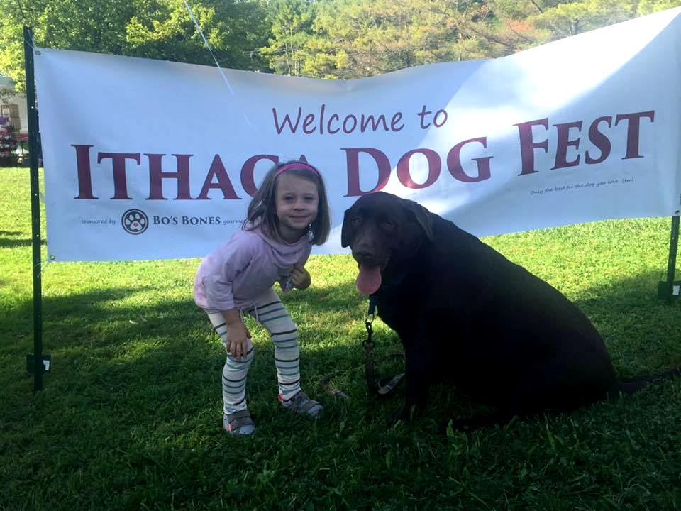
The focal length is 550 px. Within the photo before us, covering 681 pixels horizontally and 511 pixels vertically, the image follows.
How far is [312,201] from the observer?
2.56m

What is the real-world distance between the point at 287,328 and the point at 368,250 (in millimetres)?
660

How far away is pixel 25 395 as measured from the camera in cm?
314

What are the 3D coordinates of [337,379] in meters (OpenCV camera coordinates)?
(-0.02, 0.76, 3.35)

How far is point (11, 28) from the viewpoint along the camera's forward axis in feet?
104

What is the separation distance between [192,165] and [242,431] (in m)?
1.62

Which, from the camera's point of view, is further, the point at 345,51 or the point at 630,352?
the point at 345,51

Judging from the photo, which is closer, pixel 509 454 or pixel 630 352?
pixel 509 454

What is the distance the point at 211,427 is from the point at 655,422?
2.14 meters

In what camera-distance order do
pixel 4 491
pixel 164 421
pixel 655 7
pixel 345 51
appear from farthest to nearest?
pixel 345 51 → pixel 655 7 → pixel 164 421 → pixel 4 491

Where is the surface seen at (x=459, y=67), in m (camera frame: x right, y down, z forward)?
(0.79, -1.25, 3.65)

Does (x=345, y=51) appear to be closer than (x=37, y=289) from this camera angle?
No

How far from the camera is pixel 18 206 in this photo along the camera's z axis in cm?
1040

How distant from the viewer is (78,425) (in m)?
2.81

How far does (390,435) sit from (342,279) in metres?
3.03

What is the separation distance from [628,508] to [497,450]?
554 mm

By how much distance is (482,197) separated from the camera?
374 cm

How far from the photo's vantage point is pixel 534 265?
5688mm

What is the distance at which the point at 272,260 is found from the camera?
257 cm

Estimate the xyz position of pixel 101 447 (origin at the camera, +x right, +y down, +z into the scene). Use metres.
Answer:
(-1.14, 0.92, 2.62)

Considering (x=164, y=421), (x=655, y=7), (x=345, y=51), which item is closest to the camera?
(x=164, y=421)

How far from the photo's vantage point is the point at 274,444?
2598 millimetres

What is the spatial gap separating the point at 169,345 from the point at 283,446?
1644 mm
